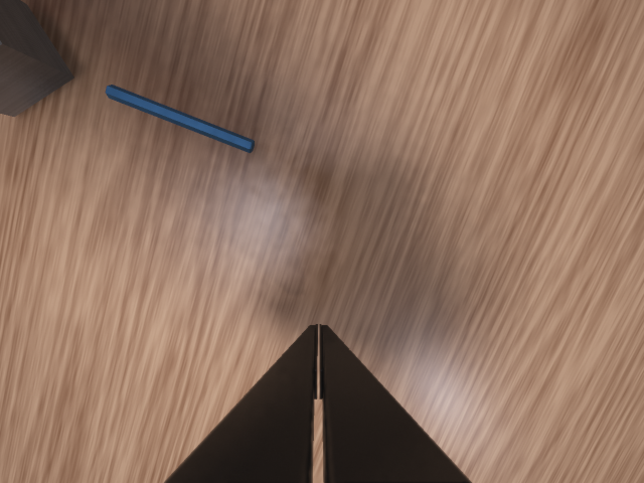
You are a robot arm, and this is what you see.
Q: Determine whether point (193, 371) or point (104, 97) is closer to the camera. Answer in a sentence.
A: From the camera's viewpoint, the closer of point (193, 371) and point (104, 97) is point (104, 97).
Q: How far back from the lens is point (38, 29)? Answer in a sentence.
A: Relative to the camera, point (38, 29) sits at a depth of 12.1cm.
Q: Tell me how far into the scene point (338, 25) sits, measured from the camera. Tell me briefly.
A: The picture puts point (338, 25) at a depth of 12.6cm.
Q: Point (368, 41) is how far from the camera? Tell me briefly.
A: The estimated depth of point (368, 41) from the camera is 12.7cm.
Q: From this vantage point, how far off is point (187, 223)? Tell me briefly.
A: Point (187, 223) lies at roughly 13.9cm from the camera.
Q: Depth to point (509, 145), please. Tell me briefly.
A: The scene depth at point (509, 145) is 13.4cm.
